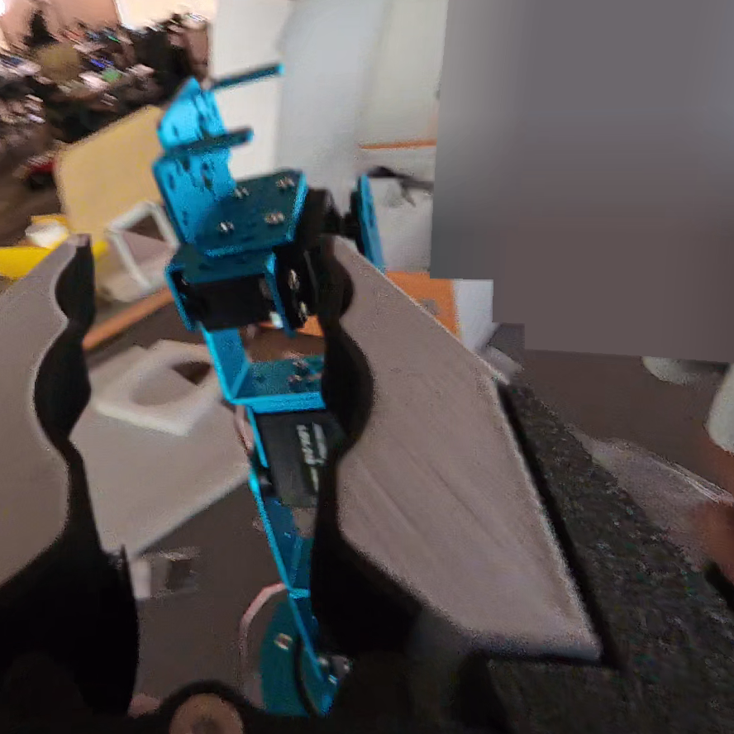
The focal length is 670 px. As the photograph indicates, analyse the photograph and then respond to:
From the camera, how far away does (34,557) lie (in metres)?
0.065

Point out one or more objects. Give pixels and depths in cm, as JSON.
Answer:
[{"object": "blue metal bracket assembly", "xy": [230, 240], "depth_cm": 16.7}]

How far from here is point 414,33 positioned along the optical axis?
2.600 ft

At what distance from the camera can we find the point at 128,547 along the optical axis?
0.488m

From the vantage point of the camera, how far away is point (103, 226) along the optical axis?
1395 mm

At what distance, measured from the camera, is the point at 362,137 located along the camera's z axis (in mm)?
908

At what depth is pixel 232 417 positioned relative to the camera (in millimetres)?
600

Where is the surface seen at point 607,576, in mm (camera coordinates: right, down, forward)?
(22, 20, 77)

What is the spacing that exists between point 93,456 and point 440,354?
552mm

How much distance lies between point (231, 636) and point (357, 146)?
684 millimetres

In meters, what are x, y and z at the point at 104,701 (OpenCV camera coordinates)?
(-0.132, 0.163, 0.323)

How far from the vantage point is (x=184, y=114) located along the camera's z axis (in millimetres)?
164

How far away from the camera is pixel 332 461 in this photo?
8.4 centimetres
